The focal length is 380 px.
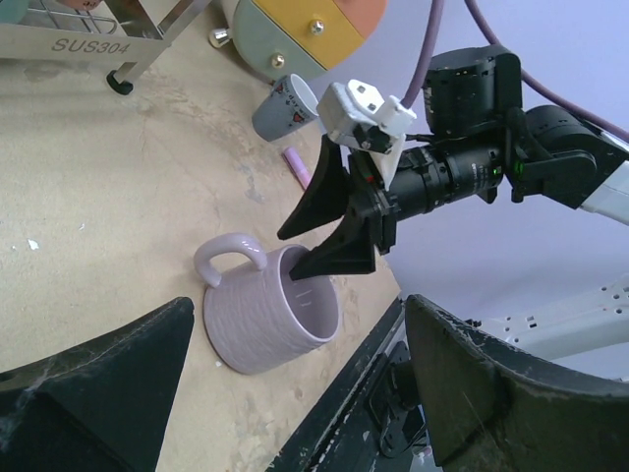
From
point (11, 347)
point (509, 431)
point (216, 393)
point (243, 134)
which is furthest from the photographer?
point (243, 134)

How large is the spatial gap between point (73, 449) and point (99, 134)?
0.316 metres

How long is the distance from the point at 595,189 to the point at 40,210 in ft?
1.368

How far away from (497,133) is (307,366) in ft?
0.994

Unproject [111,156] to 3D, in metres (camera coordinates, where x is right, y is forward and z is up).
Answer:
(-0.179, 0.327, 0.071)

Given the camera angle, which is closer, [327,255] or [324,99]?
[324,99]

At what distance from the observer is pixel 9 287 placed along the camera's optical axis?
22.4cm

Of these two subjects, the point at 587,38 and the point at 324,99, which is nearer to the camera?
the point at 324,99

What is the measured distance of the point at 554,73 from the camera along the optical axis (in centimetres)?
66.5

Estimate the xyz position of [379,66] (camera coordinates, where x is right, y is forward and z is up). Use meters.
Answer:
(0.125, 0.785, 0.357)

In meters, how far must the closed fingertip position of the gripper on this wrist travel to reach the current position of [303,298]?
0.222

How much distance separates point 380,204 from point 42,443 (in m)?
0.246

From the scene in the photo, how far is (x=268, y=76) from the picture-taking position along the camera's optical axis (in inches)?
25.07

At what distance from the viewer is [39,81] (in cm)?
29.9

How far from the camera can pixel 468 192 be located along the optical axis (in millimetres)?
317

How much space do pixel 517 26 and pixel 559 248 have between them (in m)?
0.409

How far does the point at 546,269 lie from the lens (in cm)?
71.6

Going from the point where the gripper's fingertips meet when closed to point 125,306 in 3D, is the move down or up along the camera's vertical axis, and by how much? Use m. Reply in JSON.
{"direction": "down", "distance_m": 0.024}

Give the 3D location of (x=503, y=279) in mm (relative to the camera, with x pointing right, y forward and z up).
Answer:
(363, 750, -80)

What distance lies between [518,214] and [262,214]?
19.95 inches

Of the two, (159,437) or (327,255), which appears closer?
(159,437)

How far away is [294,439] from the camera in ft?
1.197

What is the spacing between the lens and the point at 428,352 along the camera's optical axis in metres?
0.118

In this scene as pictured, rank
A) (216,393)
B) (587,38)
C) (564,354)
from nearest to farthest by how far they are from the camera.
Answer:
(216,393) → (564,354) → (587,38)

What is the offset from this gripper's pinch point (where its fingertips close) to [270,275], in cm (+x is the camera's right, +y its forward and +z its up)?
(-3.1, 15.8, -0.4)

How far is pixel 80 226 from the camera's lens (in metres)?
0.276

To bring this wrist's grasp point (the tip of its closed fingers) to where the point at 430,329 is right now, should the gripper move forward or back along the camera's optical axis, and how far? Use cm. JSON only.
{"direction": "back", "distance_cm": 3.1}
